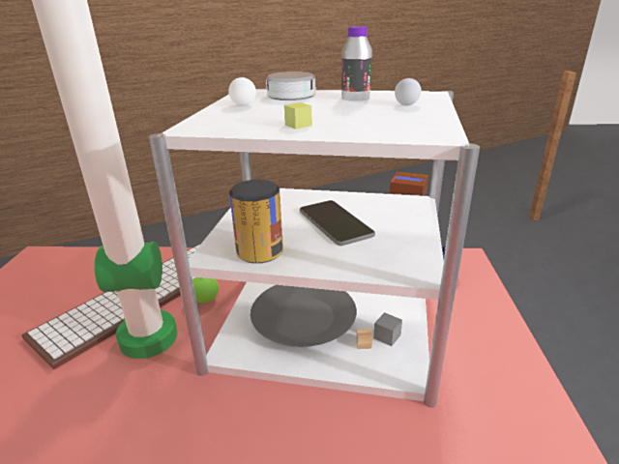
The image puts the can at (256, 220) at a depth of 62.3 cm.
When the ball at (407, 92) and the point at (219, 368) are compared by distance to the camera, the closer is the ball at (407, 92).
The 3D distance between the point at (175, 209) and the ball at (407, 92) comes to 38.0 cm.
